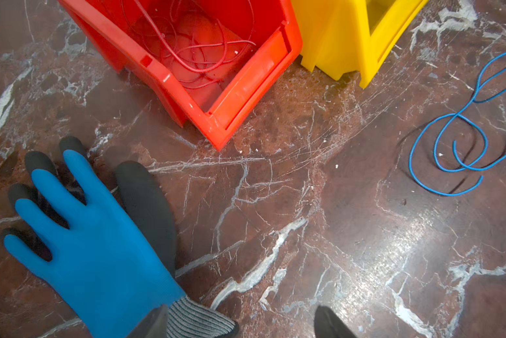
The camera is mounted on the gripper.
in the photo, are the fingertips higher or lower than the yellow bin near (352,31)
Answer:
The fingertips are lower in the photo.
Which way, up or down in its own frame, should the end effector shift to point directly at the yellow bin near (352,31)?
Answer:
Move up.
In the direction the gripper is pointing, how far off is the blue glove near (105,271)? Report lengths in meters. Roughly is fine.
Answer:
0.06 m ahead.
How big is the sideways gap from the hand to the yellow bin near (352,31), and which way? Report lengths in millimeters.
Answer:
84 mm right, roughly.
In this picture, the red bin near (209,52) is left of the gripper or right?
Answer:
That's left.
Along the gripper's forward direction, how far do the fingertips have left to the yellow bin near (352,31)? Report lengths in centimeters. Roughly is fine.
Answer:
13 cm more.
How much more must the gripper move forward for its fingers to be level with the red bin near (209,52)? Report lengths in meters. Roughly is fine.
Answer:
0.21 m from the fingertips.
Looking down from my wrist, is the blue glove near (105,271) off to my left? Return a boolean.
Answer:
true
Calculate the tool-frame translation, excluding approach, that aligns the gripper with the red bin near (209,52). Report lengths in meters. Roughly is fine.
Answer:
Move the gripper 0.03 m left and 0.11 m up.
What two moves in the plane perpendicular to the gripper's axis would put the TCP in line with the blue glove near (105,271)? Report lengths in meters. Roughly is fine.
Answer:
Go 0.10 m left and 0.04 m down.
